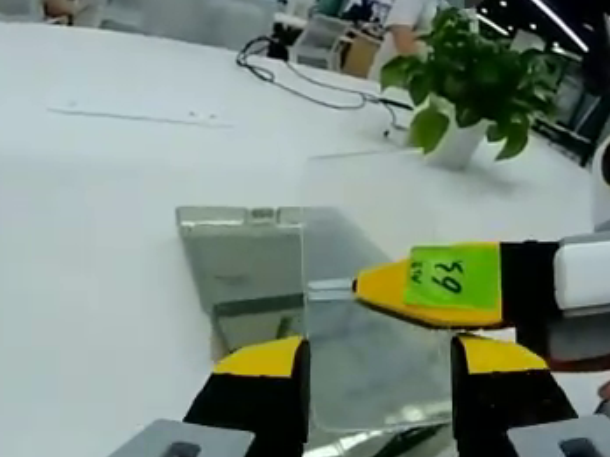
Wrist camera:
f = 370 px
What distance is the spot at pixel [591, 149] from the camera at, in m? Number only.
1.597
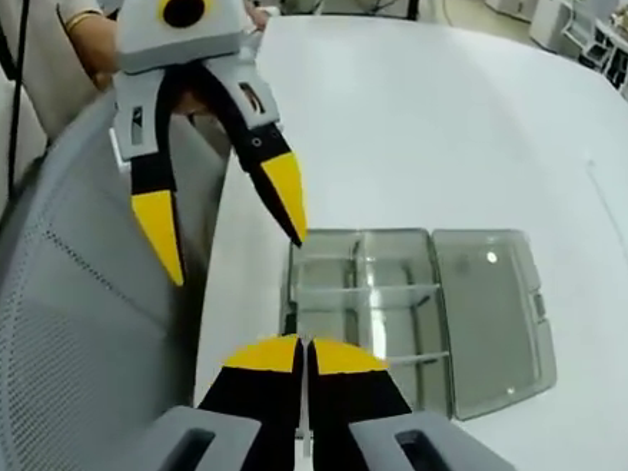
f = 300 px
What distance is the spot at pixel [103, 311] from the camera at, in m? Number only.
0.197
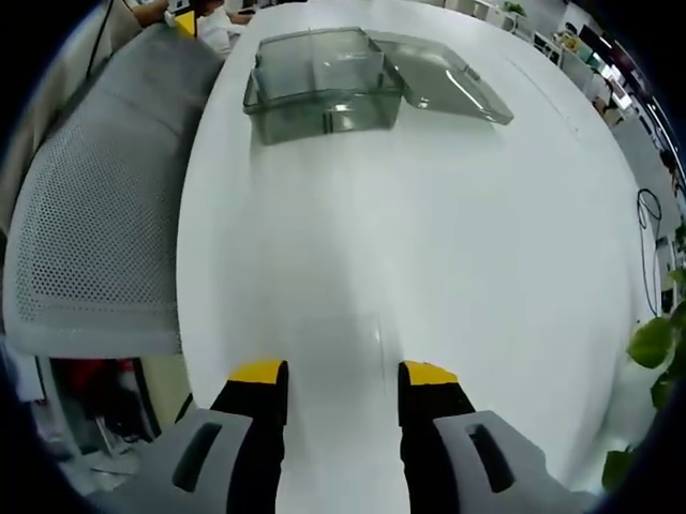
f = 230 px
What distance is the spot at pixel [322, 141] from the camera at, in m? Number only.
0.163
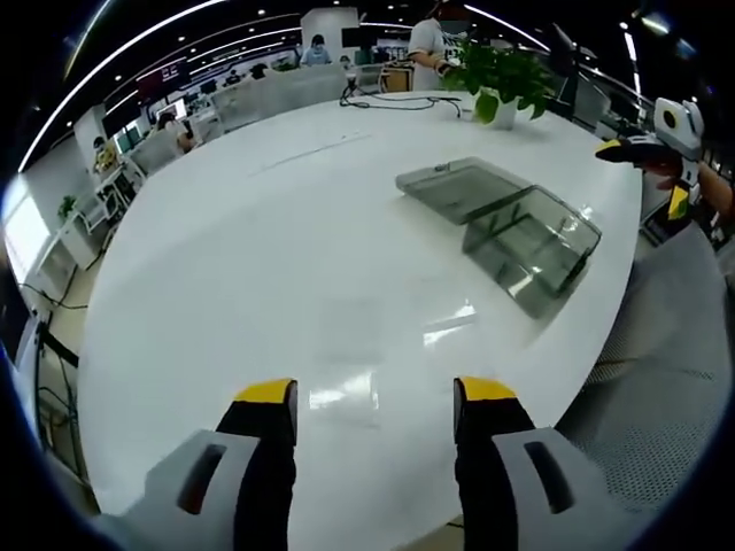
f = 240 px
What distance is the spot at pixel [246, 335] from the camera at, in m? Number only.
0.195
